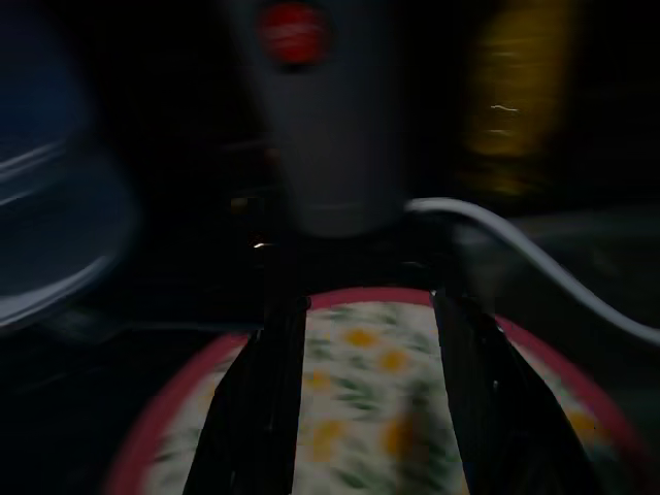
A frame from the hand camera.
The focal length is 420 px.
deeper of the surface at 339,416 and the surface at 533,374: the surface at 339,416
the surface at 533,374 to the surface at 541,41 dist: 31.5 cm
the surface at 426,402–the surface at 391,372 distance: 2.3 cm
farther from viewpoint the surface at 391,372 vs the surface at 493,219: the surface at 493,219
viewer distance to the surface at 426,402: 19.6 cm
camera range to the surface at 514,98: 33.3 cm
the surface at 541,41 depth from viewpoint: 31.0 cm
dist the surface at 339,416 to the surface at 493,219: 21.2 cm
